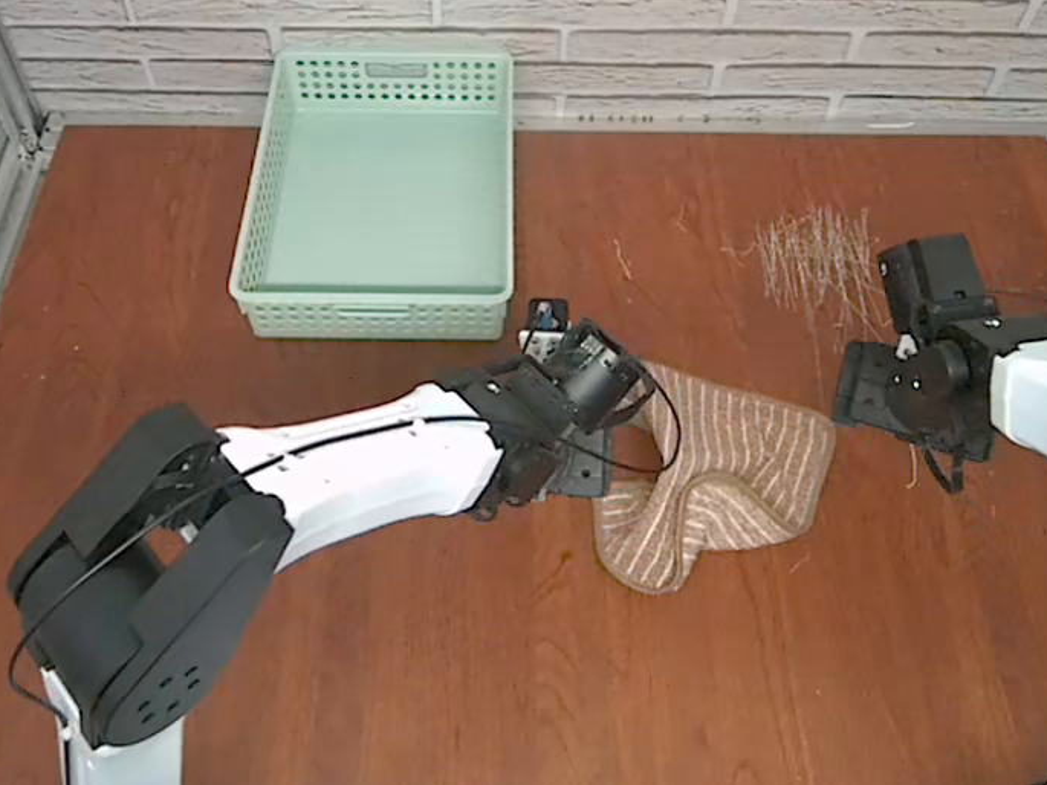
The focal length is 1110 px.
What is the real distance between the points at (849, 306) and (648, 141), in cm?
28.4
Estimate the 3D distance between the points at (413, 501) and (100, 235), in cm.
66.6
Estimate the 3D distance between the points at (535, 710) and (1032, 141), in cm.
83.6
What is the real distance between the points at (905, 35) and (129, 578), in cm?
98.4
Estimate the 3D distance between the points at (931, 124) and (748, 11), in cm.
27.7
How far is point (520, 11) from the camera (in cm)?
115.8
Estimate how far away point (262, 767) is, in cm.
82.0
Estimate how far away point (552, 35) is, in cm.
118.6
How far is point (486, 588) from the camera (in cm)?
90.4
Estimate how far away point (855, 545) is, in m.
0.936
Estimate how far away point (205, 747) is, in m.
0.830
